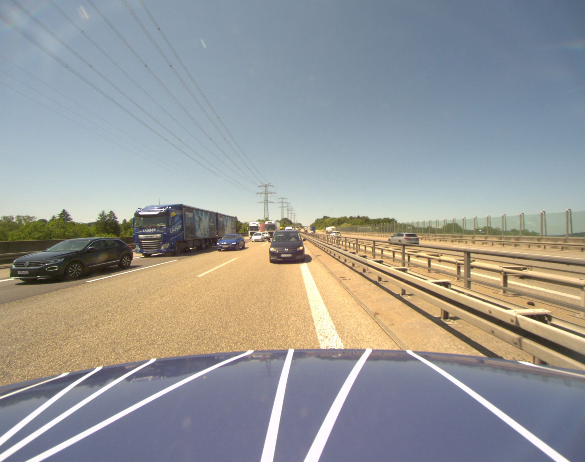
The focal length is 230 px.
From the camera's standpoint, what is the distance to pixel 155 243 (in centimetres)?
1568

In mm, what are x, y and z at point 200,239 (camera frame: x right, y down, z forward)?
(-8588, 809, 21098)

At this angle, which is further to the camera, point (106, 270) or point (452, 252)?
point (452, 252)

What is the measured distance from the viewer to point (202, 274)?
9514 millimetres

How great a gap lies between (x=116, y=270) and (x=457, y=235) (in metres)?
39.2

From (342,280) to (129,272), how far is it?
31.6ft

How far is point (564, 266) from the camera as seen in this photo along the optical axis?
11.4m

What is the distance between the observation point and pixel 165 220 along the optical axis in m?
17.1

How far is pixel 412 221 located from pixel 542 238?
24.2m

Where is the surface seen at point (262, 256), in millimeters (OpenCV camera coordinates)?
(-2051, 1729, 15580)

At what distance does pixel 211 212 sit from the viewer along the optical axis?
2439cm

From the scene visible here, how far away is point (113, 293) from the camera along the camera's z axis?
6.75 m

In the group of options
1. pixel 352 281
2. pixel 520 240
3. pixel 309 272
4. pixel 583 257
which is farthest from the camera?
pixel 520 240

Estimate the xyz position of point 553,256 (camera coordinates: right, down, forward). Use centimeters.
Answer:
(1797, 180, 1594)

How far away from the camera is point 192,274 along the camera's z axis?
9591 mm

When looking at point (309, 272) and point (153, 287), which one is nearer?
point (153, 287)

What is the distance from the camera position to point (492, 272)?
5.47 m

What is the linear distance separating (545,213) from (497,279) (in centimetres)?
2555

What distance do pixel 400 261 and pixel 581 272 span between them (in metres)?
6.92

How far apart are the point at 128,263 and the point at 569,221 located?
1312 inches

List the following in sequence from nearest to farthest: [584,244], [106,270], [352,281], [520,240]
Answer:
1. [352,281]
2. [106,270]
3. [584,244]
4. [520,240]

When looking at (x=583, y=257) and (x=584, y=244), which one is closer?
(x=583, y=257)

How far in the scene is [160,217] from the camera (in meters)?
16.2
